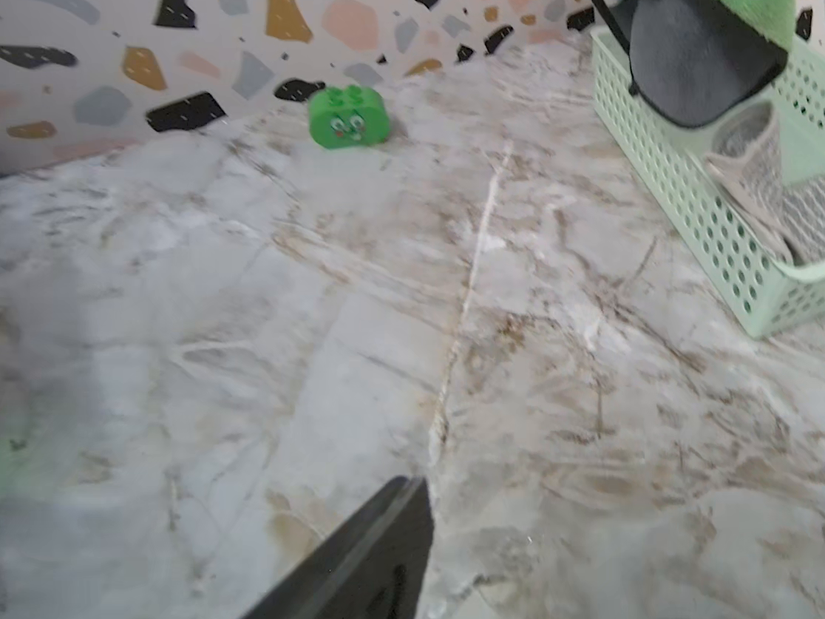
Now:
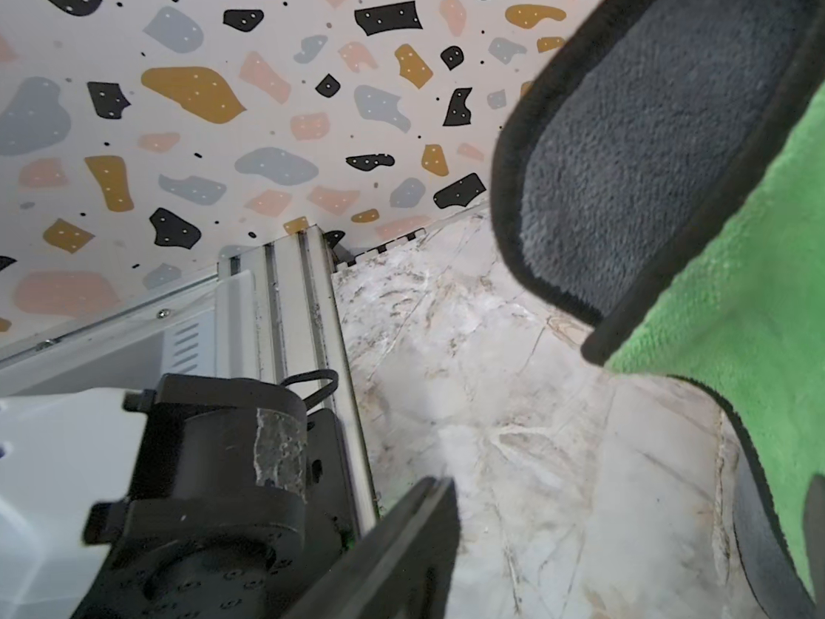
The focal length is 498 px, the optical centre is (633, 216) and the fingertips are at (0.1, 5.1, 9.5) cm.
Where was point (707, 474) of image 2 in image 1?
[436, 369]
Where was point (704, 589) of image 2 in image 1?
[412, 471]
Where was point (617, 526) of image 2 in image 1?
[321, 427]
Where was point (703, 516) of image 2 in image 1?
[424, 407]
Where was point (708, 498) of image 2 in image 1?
[433, 390]
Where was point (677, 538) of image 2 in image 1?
[390, 431]
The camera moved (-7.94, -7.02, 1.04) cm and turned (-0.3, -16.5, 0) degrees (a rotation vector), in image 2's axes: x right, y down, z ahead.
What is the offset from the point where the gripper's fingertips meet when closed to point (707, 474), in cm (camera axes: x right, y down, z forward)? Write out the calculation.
In image 1: (436, 369)
Lens distortion: small
Without the rotation = (436, 369) rotated by (0.3, 16.5, 0) degrees = (589, 356)
Shift in x = 589 - 707 = -118 px
Pixels from centre = 589 - 633 = -44 px
Depth = (focal length · move right - pixels from centre · move ahead) / shift = (498 · (-7.94) - (-44) · 1.04) / (-118) = (-3954.12 - (-45.76)) / (-118) = -3908.36 / (-118) = 33.1 cm
Right of the camera ≈ 4.9 cm
Down from the camera ≈ 16.0 cm
Offset = (right, down, depth) - fingertips = (4.9, 16.0, 33.1) - (0.1, 5.1, 9.5) = (4.8, 10.9, 23.6) cm
Between the fingers? no
